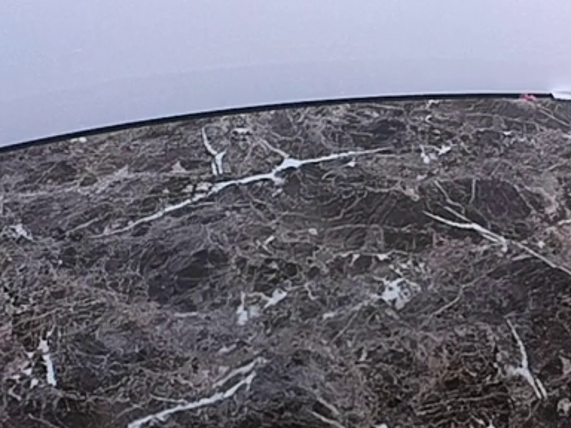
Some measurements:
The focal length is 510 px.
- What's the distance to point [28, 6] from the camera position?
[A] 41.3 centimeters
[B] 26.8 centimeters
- [A] 41.3 centimeters
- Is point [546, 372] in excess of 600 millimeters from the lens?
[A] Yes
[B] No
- [B] No
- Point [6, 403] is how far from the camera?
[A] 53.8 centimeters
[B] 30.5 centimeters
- [B] 30.5 centimeters
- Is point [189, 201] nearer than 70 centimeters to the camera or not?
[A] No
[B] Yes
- [B] Yes
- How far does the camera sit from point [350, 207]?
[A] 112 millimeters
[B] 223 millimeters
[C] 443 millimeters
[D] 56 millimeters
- [C] 443 millimeters
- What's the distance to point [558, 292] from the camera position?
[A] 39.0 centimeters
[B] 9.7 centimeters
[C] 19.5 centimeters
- [A] 39.0 centimeters
